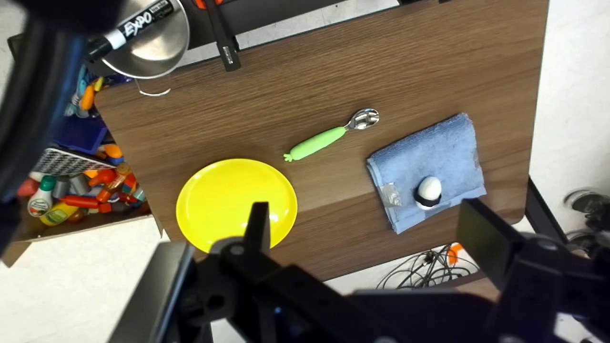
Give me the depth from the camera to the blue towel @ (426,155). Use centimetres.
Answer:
55.2 centimetres
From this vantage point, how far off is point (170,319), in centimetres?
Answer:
8.4 centimetres
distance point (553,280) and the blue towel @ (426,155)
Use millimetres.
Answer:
480 millimetres
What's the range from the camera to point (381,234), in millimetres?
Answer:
651 millimetres
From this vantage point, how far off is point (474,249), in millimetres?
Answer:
147 millimetres
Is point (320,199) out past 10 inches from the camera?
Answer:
Yes
